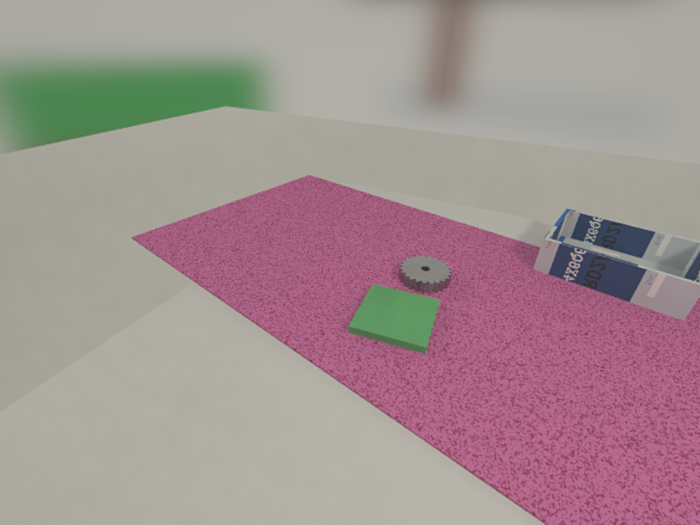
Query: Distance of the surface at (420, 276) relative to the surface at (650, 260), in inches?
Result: 8.2
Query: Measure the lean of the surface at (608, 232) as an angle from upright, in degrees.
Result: 0
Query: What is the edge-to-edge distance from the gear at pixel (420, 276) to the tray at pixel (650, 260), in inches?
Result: 3.0
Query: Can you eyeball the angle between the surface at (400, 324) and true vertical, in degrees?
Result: 90
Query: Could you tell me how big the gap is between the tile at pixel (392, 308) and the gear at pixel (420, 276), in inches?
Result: 0.4
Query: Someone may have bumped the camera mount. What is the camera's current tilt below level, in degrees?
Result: 32
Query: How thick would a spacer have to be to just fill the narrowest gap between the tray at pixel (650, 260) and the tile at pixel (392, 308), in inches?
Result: 4.0
